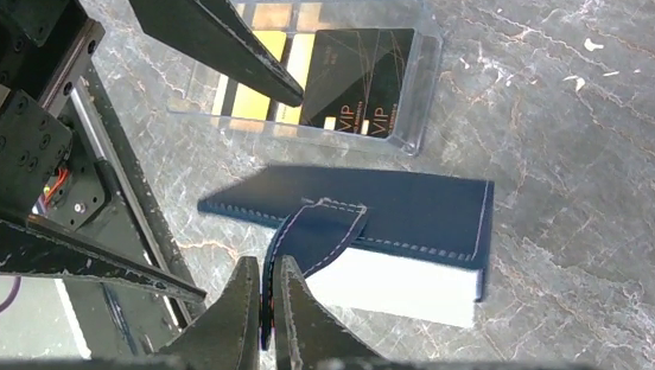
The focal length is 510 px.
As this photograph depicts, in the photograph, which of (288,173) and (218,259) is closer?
(288,173)

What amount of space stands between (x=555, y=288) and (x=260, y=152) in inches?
9.70

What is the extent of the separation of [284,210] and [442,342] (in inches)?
8.63

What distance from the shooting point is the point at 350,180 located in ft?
0.691

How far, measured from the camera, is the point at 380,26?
1.331ft

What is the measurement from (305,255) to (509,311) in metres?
0.233

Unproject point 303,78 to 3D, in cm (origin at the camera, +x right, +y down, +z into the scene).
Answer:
(-2.1, -8.5, 41.7)

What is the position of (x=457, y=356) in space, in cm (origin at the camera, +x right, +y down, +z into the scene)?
(8.7, 11.6, 35.1)

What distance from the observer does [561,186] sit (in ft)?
1.121

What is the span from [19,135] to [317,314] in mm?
134

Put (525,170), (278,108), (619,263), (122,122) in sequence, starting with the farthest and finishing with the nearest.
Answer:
(122,122), (278,108), (525,170), (619,263)

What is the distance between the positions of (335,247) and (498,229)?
22.2cm

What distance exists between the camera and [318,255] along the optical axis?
0.156m

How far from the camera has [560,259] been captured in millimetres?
335

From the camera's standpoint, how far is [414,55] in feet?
1.234

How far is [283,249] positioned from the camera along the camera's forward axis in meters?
0.154

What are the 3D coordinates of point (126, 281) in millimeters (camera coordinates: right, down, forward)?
(-69, 33, 169)

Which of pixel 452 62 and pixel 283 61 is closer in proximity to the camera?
pixel 452 62

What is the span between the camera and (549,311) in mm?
333

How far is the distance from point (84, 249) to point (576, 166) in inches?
11.73

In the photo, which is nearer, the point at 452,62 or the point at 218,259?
the point at 452,62

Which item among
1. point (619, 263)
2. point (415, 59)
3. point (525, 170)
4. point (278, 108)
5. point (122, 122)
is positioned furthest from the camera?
point (122, 122)

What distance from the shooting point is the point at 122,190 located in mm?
501
